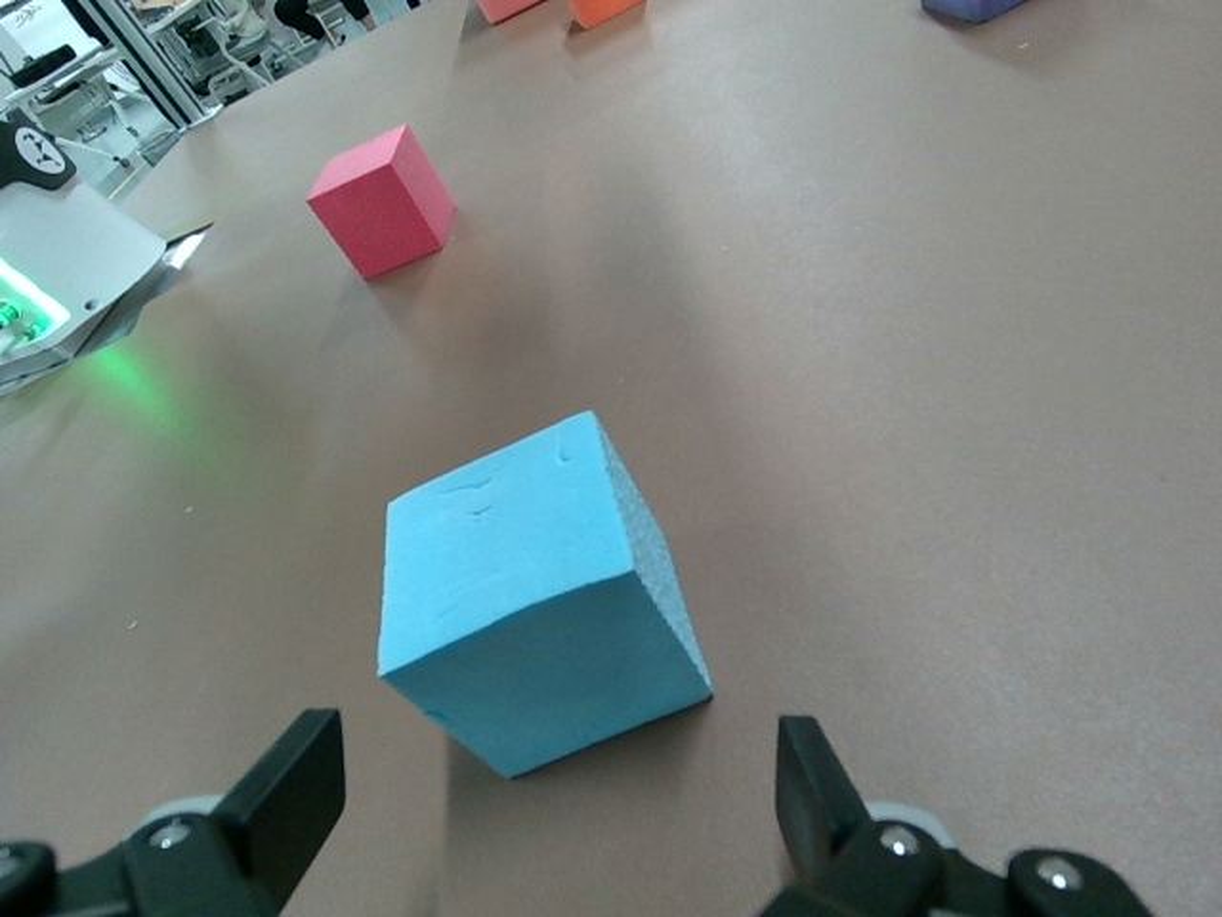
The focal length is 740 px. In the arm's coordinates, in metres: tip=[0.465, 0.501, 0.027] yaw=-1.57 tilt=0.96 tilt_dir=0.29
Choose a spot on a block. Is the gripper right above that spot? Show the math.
Block: at (541, 639)
Where the gripper would land: (624, 786)
Offset right in the image ≈ 0.000 m
Offset up in the image ≈ 0.016 m
Image right, in the arm's axes = (cos(yaw), sin(yaw)) = (cos(-1.57), sin(-1.57)) = (0.001, -1.000)
Image up, in the arm's axes = (-sin(yaw), cos(yaw)) = (1.000, 0.001)
Move = offset right × image right + offset up × image up = 0.000 × (0.001, -1.000) + 0.016 × (1.000, 0.001) = (0.016, 0.000) m
Goal = tip + move = (0.465, 0.501) + (0.016, 0.000) = (0.481, 0.501) m
Distance to move = √(0.016² + 0.000²) = 0.016 m
Lined up (within 0.02 m)? 0.016 < 0.02, so yes
